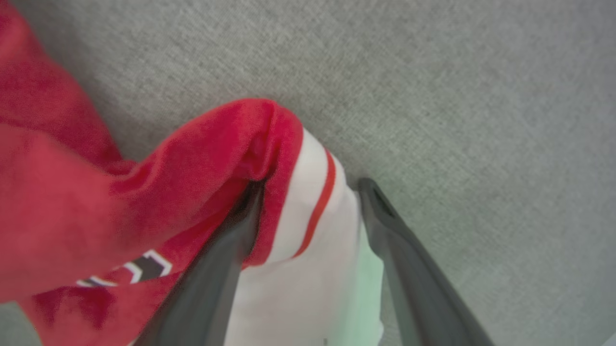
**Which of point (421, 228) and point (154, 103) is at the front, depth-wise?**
point (154, 103)

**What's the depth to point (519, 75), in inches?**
3.6 in

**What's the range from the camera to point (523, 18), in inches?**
3.4 in

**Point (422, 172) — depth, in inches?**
3.7 in

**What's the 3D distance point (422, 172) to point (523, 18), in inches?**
2.8 in

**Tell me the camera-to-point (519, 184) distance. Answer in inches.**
4.3 in

